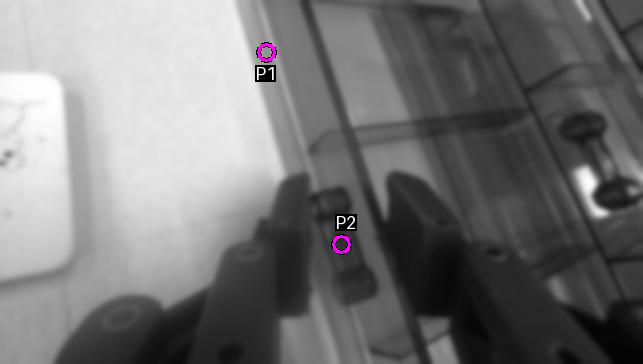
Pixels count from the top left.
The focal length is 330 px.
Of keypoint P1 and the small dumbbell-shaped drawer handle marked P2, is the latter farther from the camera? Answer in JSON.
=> {"answer": false}
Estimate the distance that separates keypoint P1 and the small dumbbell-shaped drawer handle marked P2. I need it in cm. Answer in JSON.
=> {"answer_cm": 8.9}
